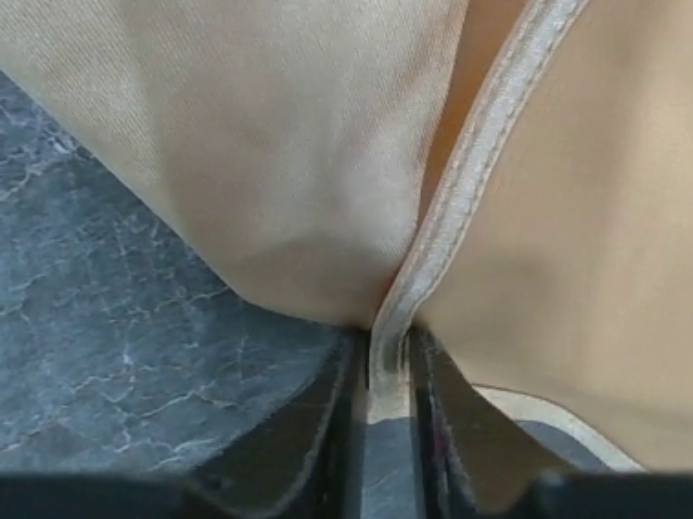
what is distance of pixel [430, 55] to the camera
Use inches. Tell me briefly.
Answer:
The depth of pixel [430, 55] is 4.6 inches.
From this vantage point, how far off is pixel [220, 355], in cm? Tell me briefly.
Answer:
Pixel [220, 355] sits 14.7 centimeters from the camera.
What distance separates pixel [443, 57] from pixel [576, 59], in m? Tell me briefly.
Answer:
The segment joining pixel [443, 57] and pixel [576, 59] has a length of 0.024 meters.
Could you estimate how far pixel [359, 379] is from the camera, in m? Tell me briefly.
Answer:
Measured from the camera, pixel [359, 379] is 0.129 meters away.
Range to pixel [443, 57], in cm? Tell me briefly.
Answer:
In this image, the depth of pixel [443, 57] is roughly 11.8 centimeters.
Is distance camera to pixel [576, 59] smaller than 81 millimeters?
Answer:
no
